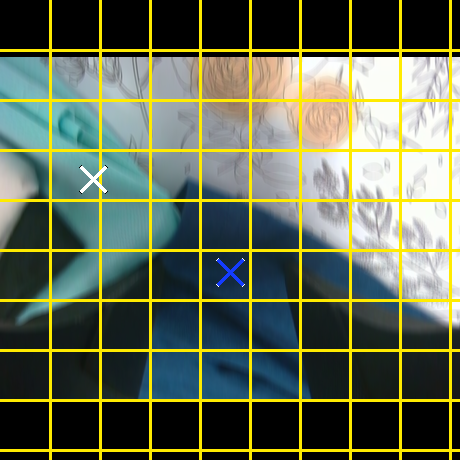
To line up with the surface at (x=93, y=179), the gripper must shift left.
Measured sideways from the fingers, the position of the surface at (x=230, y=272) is 0.5 cm right.
